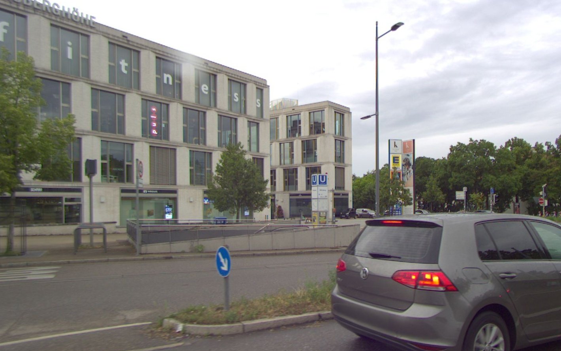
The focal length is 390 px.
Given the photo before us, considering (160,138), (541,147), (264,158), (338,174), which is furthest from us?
(541,147)

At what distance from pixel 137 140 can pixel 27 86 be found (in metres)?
20.9

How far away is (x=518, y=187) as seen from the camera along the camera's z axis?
68.1 m

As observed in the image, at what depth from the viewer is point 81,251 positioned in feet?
44.9

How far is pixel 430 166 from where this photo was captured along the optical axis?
75.4m

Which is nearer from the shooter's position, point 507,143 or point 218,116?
point 218,116

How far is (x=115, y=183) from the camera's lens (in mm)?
33492

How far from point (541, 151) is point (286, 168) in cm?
5147

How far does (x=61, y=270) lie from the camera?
34.5 feet

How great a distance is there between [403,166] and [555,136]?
40817 mm

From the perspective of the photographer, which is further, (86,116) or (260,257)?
(86,116)

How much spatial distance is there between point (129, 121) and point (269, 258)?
85.7 feet

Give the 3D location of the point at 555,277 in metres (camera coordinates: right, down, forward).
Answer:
(2.76, 0.97, 3.67)

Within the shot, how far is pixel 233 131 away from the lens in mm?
43826

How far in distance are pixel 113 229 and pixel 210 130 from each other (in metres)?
19.2

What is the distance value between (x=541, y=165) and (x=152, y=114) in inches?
2737

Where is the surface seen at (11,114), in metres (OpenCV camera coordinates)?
(-8.36, -1.81, 12.89)

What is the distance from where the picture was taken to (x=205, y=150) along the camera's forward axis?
40997 mm

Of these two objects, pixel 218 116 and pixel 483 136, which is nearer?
pixel 218 116

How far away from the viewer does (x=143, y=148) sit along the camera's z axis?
35.5m

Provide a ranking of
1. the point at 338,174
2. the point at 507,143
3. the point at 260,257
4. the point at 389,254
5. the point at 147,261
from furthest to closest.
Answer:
the point at 507,143 > the point at 338,174 > the point at 260,257 > the point at 147,261 > the point at 389,254

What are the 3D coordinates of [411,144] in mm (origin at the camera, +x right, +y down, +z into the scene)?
(15929, -3560, 46554)

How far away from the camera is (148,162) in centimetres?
3610
